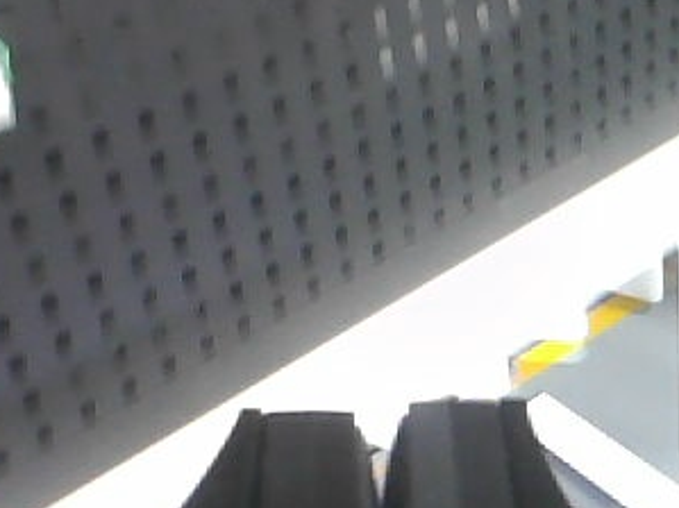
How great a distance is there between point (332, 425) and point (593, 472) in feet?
4.679

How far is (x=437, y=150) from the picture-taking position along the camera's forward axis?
434mm

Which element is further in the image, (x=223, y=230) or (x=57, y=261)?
(x=223, y=230)

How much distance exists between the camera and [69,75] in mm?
330

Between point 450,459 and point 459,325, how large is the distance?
1.152ft

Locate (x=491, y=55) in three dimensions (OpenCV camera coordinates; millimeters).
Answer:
(59, -77, 431)

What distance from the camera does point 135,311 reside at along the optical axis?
0.380 metres

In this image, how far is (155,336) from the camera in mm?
392

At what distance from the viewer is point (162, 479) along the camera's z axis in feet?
1.326

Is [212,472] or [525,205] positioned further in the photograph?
[525,205]

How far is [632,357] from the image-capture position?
1.673m

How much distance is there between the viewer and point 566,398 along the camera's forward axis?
1632 mm

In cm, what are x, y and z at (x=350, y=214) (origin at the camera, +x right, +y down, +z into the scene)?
(0.4, -1.5, 42.1)

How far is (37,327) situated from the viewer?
0.361 metres

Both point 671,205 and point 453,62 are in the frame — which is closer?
point 453,62

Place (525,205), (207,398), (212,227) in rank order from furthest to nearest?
(525,205)
(207,398)
(212,227)

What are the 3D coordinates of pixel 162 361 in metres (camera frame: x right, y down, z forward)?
(-0.062, 0.038, 0.396)

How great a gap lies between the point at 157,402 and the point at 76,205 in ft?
0.290

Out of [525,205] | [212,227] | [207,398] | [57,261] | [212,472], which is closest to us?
[212,472]

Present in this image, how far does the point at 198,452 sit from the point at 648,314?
1.438m

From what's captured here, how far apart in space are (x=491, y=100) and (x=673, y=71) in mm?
115

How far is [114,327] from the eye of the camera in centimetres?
37.8

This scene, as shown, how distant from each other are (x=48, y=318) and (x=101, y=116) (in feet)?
0.224
